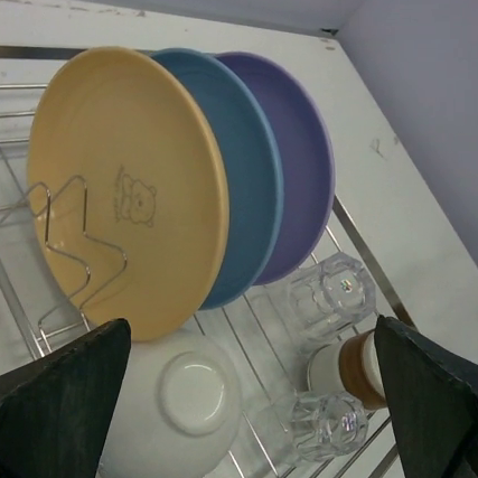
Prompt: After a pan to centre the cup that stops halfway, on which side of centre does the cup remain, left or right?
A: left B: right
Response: B

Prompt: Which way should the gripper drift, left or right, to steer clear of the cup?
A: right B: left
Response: B

